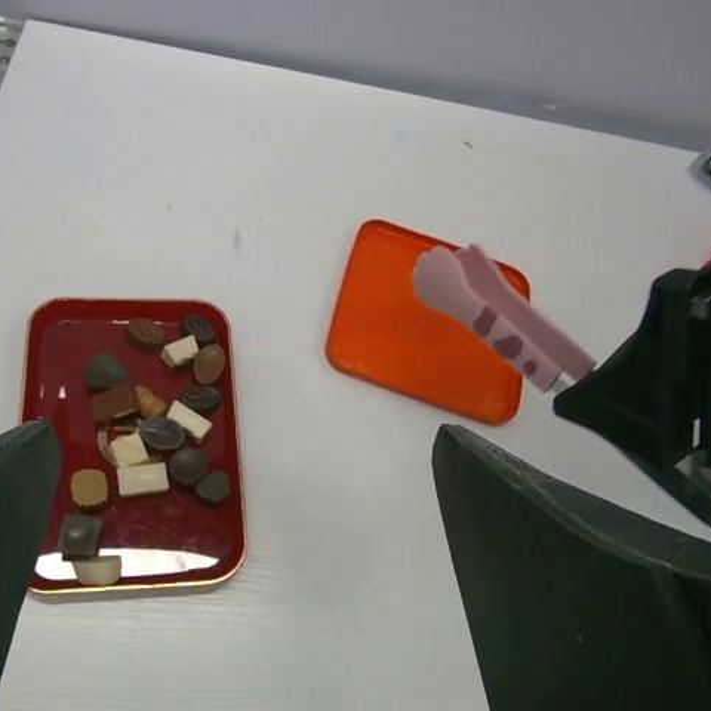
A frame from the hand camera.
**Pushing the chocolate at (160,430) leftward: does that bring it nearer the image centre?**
no

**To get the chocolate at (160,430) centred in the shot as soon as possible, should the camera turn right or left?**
left

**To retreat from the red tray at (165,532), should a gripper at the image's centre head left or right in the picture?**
right

